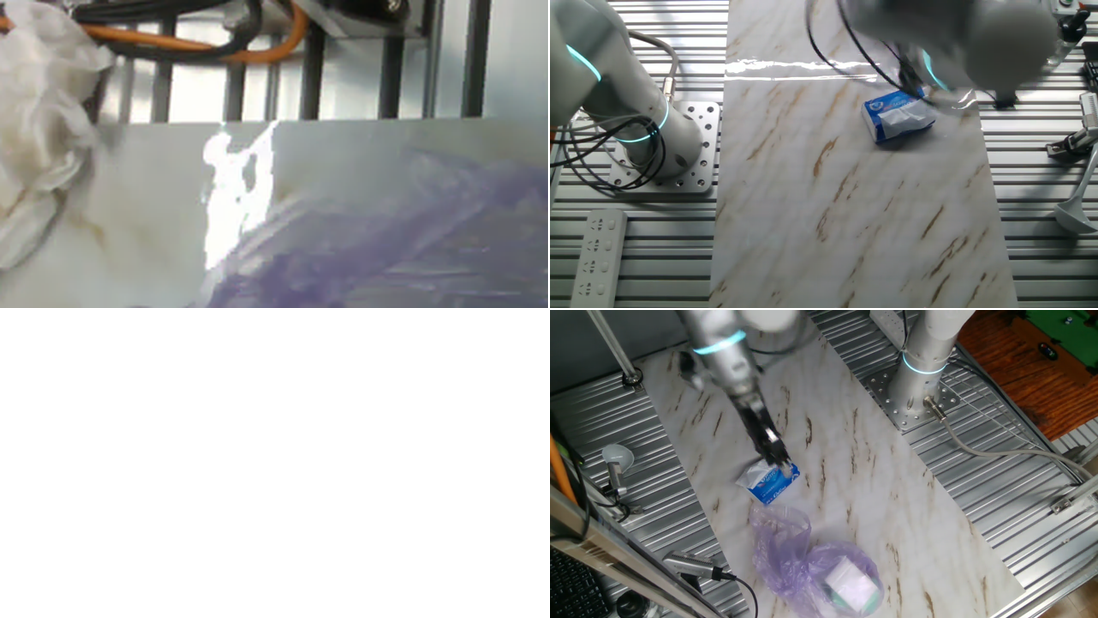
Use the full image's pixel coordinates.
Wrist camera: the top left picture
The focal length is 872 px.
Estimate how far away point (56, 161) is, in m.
0.434
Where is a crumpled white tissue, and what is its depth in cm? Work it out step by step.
Position in the image: (22, 140)
Edges: (24, 3), (28, 256)
Apparent span = √((28 − 24)² + (256 − 3)²) = 253 px
Physical span ≈ 12.6 cm
Depth = focal length × physical span ÷ apparent span = 872 × 12.6 ÷ 253 = 43.4 cm
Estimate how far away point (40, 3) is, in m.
0.454
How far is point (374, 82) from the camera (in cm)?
40.9
